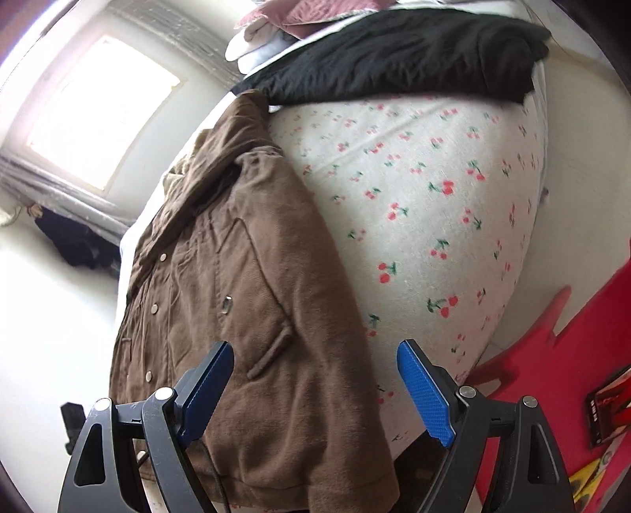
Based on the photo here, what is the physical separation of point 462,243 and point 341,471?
137mm

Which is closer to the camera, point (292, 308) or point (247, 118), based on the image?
point (292, 308)

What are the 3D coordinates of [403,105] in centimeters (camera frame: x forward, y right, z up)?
(18.9, 8.7, 16.8)

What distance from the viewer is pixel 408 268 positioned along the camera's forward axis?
0.136 metres

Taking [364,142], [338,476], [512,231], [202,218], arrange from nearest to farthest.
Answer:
[338,476]
[512,231]
[364,142]
[202,218]

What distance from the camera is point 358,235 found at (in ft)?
0.548

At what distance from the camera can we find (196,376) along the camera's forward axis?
8.0 centimetres

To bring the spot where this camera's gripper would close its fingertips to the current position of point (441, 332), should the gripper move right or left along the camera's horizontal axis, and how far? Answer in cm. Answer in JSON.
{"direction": "right", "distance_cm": 6.7}

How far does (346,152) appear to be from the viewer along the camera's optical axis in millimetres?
211

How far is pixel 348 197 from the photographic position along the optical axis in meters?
0.186

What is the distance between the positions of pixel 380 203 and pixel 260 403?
6.10 inches

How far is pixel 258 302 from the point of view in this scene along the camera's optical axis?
153mm

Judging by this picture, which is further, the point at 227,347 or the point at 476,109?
the point at 476,109

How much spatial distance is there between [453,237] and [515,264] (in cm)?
5.2

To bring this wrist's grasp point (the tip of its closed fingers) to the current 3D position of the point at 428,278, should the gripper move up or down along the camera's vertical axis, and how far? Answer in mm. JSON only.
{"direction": "up", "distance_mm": 34}

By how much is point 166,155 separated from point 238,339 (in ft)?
7.690

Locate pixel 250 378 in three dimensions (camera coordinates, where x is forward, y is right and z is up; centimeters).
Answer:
(14.2, -4.3, -6.7)

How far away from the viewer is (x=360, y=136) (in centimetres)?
20.8

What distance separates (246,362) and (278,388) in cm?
3.1

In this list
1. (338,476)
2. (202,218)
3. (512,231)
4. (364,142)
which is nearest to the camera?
(338,476)

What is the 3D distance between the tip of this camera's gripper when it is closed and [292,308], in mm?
24

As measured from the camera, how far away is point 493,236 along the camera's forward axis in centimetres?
11.6

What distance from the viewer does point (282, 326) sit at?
5.34 inches

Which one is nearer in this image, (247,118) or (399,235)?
(399,235)

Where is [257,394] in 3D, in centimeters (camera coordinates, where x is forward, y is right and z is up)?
(13.4, -3.6, -7.3)

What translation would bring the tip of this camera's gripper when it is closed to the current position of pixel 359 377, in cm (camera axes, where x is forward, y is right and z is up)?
(-1.8, 2.0, -1.4)

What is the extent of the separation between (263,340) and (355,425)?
0.073 metres
